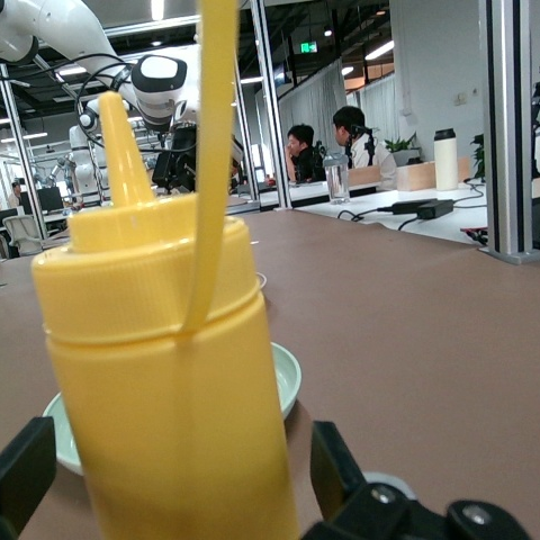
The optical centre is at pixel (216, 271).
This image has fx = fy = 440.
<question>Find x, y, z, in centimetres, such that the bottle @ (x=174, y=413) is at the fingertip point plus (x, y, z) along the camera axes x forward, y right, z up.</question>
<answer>-6.3, 0.1, 2.7</answer>
